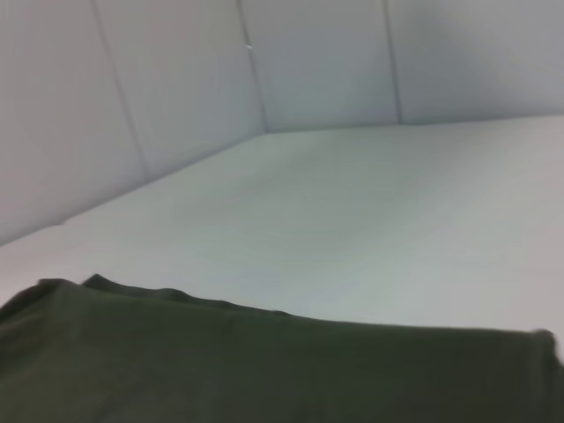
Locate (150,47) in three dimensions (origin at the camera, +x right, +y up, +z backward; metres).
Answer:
(-0.286, 0.348, -1.123)

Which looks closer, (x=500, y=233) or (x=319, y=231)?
(x=500, y=233)

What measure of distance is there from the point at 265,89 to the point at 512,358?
1079mm

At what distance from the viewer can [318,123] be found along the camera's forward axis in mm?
1276

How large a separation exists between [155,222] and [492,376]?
0.612 meters

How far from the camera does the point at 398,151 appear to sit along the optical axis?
0.955 metres

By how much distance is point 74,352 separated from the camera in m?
0.495

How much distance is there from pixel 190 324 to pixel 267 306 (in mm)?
73

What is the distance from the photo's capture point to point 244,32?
1.310 m

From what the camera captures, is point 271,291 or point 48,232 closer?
point 271,291

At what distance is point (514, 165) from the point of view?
2.482 ft

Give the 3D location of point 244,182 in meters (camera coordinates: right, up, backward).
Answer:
(-0.078, 0.056, -0.973)

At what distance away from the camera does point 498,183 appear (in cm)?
70.0

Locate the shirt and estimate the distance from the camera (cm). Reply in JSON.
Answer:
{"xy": [265, 371], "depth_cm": 40.9}

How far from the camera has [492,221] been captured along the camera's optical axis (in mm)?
591

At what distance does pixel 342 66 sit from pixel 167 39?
1.249 feet

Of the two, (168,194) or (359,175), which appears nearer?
(359,175)

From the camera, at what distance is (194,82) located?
121.7 centimetres
